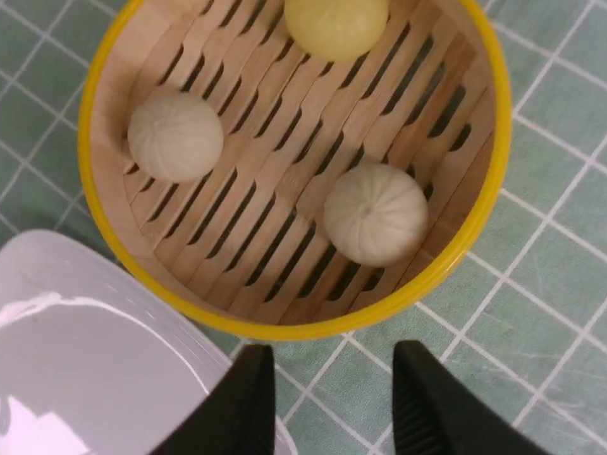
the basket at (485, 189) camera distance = 265 mm
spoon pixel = not in view
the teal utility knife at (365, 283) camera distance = not in the image
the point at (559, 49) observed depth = 333 mm
